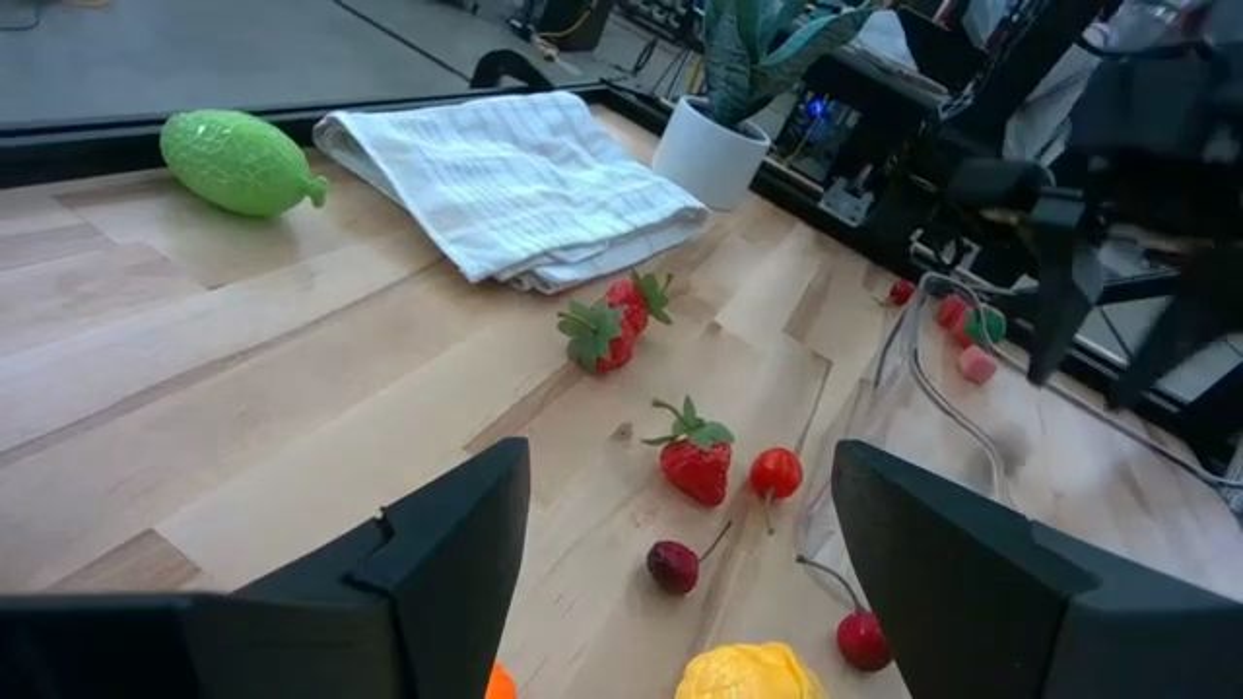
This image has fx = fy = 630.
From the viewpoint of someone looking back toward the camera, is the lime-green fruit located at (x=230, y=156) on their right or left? right
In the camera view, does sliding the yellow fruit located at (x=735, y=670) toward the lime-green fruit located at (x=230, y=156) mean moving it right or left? left
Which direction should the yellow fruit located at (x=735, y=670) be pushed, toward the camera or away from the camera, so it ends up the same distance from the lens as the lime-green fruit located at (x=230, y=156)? away from the camera
